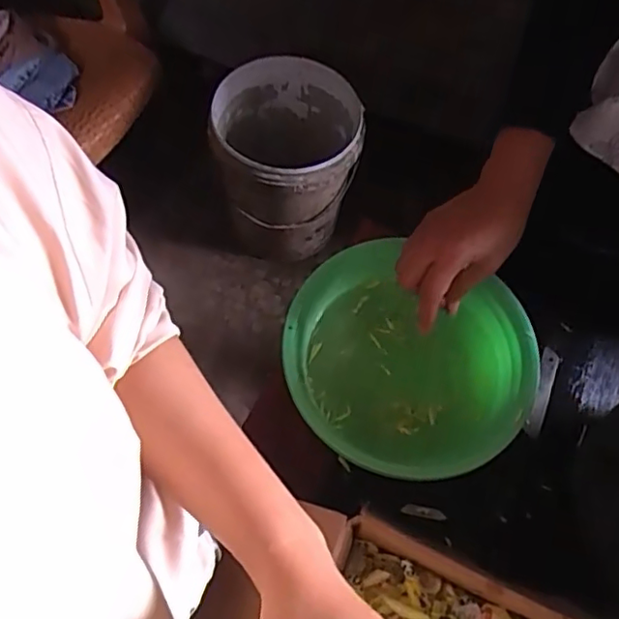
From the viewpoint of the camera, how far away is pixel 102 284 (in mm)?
304

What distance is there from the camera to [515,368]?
1.893 ft

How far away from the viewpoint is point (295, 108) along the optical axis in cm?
135.6

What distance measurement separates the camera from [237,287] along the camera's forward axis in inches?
56.59

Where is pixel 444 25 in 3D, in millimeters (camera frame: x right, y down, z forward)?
(269, -567, 1203)

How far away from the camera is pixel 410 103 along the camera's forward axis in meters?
1.418

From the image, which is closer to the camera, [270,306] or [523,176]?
[523,176]

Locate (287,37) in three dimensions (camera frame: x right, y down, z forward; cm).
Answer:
(-4.8, -60.7, 134.3)

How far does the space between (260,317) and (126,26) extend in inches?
27.31

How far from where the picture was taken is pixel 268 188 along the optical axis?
1153 mm

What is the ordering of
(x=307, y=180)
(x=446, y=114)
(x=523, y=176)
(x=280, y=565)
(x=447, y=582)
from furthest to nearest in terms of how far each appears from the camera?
(x=446, y=114), (x=307, y=180), (x=523, y=176), (x=447, y=582), (x=280, y=565)

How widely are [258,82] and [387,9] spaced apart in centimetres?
29.8

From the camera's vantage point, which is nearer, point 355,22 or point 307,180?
point 307,180

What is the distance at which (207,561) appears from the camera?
0.433m

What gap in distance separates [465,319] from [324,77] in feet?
2.665

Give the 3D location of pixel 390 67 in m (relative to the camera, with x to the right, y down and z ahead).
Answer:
(0.180, -0.540, 1.343)

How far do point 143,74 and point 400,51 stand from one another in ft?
1.844

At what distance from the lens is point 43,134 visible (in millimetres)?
271

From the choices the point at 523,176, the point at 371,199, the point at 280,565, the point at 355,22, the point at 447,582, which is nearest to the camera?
the point at 280,565

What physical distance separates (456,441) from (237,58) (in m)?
1.156

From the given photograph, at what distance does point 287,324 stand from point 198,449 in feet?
0.806

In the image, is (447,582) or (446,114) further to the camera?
(446,114)

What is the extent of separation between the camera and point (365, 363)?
60.3 cm
